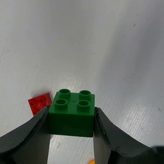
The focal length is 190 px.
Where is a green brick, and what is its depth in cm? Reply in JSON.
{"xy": [71, 108], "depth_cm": 13.4}
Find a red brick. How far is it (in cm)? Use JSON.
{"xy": [40, 103], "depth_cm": 30.2}
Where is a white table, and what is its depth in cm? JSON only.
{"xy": [153, 28], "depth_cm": 28.6}
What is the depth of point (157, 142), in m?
0.30
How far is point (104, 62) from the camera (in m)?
0.30
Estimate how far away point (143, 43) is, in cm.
29.0
